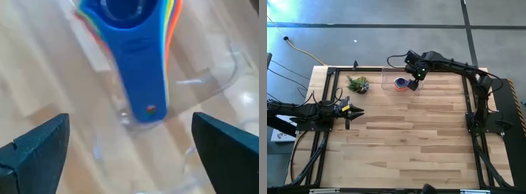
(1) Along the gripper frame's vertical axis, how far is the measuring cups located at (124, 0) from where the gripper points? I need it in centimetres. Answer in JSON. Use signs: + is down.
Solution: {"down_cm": -6}
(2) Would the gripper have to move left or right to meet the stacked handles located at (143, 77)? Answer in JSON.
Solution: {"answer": "right"}
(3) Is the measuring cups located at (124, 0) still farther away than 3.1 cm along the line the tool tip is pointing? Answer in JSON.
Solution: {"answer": true}
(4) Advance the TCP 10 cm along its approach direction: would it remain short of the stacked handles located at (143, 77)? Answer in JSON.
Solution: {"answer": false}
